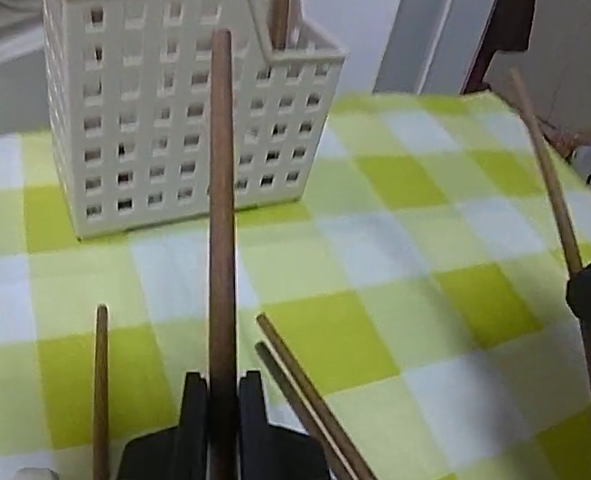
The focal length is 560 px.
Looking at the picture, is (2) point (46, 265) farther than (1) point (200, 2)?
Yes

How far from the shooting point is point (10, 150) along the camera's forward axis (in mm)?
328

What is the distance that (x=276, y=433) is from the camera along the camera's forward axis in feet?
0.33

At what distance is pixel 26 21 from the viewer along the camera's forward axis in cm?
50.8

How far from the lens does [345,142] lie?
16.33 inches

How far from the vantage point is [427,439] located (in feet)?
0.81

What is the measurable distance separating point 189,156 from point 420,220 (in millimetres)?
167

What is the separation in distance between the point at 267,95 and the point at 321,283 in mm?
105

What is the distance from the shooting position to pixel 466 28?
2.165ft

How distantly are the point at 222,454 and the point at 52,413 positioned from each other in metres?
0.14

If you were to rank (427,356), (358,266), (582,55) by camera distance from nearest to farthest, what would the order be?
(427,356), (358,266), (582,55)

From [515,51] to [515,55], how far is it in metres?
1.52

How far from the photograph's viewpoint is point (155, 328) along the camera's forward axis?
0.26m

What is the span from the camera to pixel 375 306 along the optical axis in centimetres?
30.2

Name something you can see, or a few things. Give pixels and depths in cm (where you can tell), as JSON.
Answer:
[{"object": "cream perforated plastic basket", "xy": [177, 112], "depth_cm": 25.5}, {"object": "checked table", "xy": [408, 293], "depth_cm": 31.6}, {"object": "long brown wooden chopstick", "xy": [222, 239]}]

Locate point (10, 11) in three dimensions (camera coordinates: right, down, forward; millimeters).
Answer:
(-281, -236, 476)

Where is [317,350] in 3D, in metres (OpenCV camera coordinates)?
(0.011, 0.054, 0.272)

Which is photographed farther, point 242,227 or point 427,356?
point 242,227
